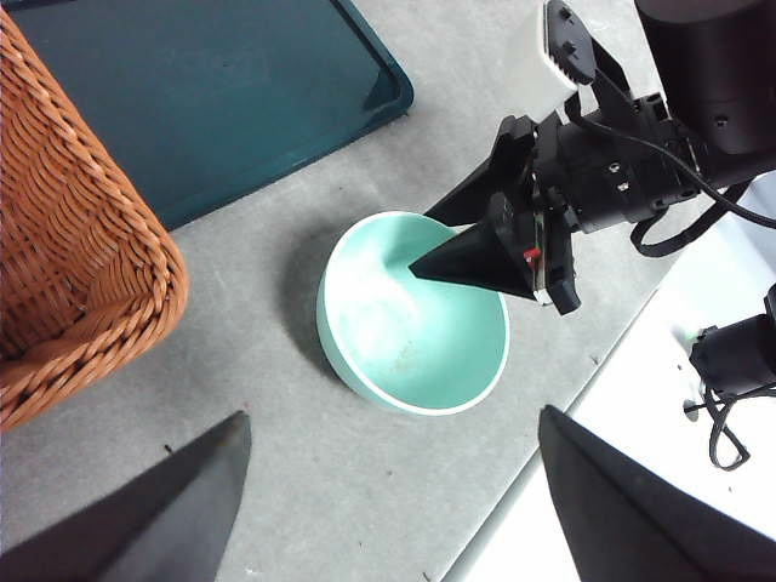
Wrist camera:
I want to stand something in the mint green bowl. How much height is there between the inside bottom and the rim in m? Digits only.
0.051

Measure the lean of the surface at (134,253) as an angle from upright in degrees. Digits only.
33

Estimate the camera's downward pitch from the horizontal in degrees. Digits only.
54

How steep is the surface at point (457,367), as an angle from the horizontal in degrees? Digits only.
57

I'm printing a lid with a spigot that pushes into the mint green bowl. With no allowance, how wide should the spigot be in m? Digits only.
0.116

